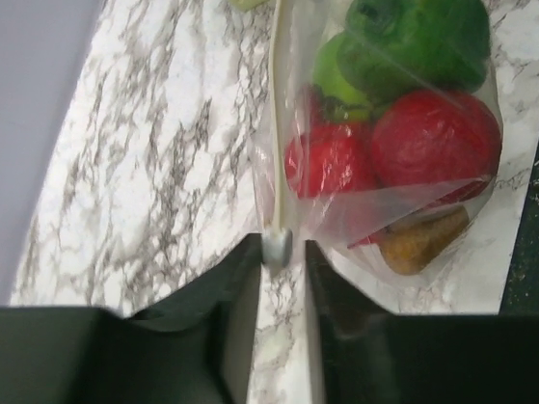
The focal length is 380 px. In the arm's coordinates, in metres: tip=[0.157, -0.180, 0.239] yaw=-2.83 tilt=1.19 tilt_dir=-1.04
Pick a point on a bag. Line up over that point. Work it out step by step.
Bag: at (375, 150)
Where the gripper would land: (279, 248)
Error right in the image ~ 0.022 m
Error up in the image ~ 0.061 m
Image right, in the arm's axes = (cos(yaw), sin(yaw)) = (cos(-2.83), sin(-2.83)) = (-0.952, -0.307)
Image up, in the arm's axes = (-sin(yaw), cos(yaw)) = (0.307, -0.952)
Move = error right * image right + error up * image up = 0.022 * (-0.952, -0.307) + 0.061 * (0.307, -0.952) = (-0.002, -0.065) m
Target = tip + move = (0.157, -0.180) + (-0.002, -0.065) = (0.155, -0.245) m
Distance to move = sqrt((-0.002)**2 + (-0.065)**2) = 0.065 m
Already lined up (within 0.02 m)? 0.065 >= 0.02, so no
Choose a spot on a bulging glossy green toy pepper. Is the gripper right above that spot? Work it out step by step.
Bulging glossy green toy pepper: at (418, 25)
Where the gripper would land: (279, 248)
Error right in the image ~ 0.055 m
Error up in the image ~ 0.119 m
Image right, in the arm's axes = (cos(yaw), sin(yaw)) = (cos(-2.83), sin(-2.83)) = (-0.952, -0.307)
Image up, in the arm's axes = (-sin(yaw), cos(yaw)) = (0.307, -0.952)
Move = error right * image right + error up * image up = 0.055 * (-0.952, -0.307) + 0.119 * (0.307, -0.952) = (-0.016, -0.130) m
Target = tip + move = (0.157, -0.180) + (-0.016, -0.130) = (0.141, -0.310) m
Distance to move = sqrt((-0.016)**2 + (-0.130)**2) = 0.131 m
Lined up (within 0.02 m)? 0.131 >= 0.02, so no
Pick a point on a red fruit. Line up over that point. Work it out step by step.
Red fruit: at (435, 138)
Where the gripper would land: (279, 248)
Error right in the image ~ 0.055 m
Error up in the image ~ 0.062 m
Image right, in the arm's axes = (cos(yaw), sin(yaw)) = (cos(-2.83), sin(-2.83)) = (-0.952, -0.307)
Image up, in the arm's axes = (-sin(yaw), cos(yaw)) = (0.307, -0.952)
Move = error right * image right + error up * image up = 0.055 * (-0.952, -0.307) + 0.062 * (0.307, -0.952) = (-0.033, -0.076) m
Target = tip + move = (0.157, -0.180) + (-0.033, -0.076) = (0.124, -0.256) m
Distance to move = sqrt((-0.033)**2 + (-0.076)**2) = 0.083 m
Already lined up (within 0.02 m)? 0.083 >= 0.02, so no
